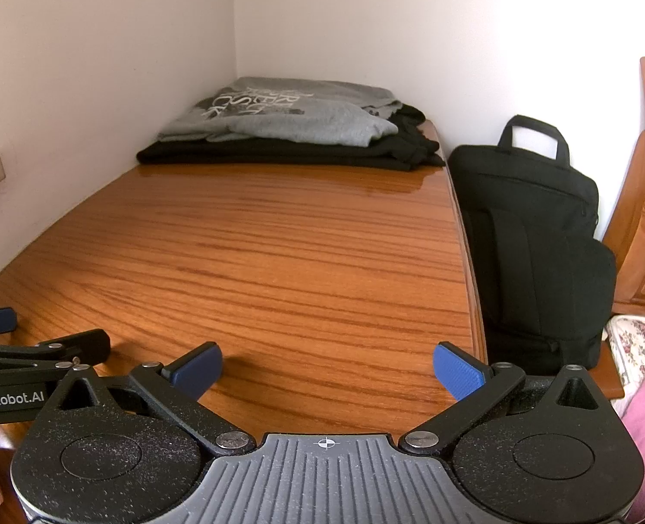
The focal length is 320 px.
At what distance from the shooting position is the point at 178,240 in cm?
23.7

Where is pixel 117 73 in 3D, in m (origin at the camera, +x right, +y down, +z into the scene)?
(-0.262, -0.241, 0.295)

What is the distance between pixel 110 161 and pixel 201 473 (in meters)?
0.414

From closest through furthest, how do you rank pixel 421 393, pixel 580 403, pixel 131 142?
pixel 580 403 → pixel 421 393 → pixel 131 142

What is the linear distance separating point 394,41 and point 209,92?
355 mm

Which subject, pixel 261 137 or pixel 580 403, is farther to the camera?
pixel 261 137

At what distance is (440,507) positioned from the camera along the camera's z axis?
0.124 ft

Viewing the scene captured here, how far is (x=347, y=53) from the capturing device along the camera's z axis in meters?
0.516

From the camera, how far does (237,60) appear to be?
571 mm

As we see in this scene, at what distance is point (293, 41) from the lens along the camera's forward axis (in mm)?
525

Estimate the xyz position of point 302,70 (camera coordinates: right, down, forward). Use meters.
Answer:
(-0.041, -0.378, 0.557)

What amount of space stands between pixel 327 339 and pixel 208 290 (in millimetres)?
83

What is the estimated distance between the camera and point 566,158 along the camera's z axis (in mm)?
421

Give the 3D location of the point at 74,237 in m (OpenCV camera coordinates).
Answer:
(-0.243, -0.025, 0.246)

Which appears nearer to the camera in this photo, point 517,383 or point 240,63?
point 517,383

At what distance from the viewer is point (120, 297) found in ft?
0.603

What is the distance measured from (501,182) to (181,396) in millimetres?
549

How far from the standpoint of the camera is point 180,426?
60 millimetres

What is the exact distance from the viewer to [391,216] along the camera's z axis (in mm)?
261

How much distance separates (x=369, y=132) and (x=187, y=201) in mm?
209

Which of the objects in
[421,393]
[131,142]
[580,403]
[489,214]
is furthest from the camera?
[489,214]

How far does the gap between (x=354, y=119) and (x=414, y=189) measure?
0.390ft

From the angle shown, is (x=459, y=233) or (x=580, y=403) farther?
(x=459, y=233)
